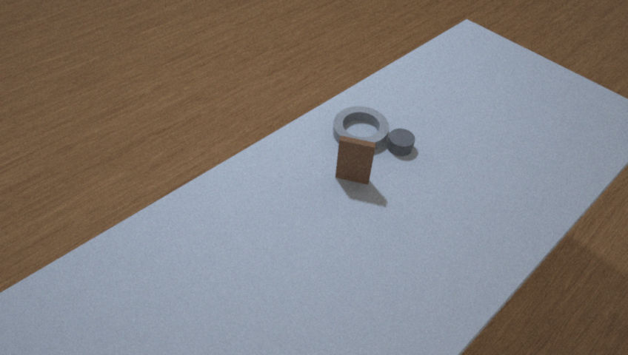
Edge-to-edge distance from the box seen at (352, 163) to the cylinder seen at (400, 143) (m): 0.088
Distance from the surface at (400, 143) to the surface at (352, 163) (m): 0.127
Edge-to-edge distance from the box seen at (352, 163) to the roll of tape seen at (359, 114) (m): 0.066
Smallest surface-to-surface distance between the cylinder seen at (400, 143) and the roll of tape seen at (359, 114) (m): 0.005
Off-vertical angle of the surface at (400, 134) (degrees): 90
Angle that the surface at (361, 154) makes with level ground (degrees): 90
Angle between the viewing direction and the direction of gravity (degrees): 42
